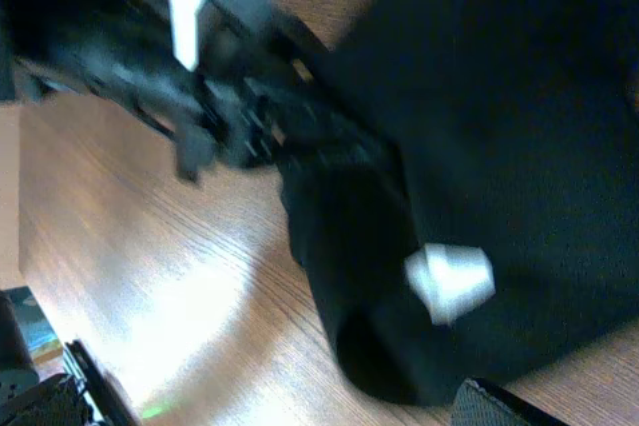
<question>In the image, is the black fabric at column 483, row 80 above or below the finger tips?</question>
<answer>Above.</answer>
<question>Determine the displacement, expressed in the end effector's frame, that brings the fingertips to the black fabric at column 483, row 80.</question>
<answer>Right 10.8 centimeters / up 5.4 centimeters / forward 16.1 centimeters.</answer>
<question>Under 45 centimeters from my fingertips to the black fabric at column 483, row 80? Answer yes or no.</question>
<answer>Yes.</answer>
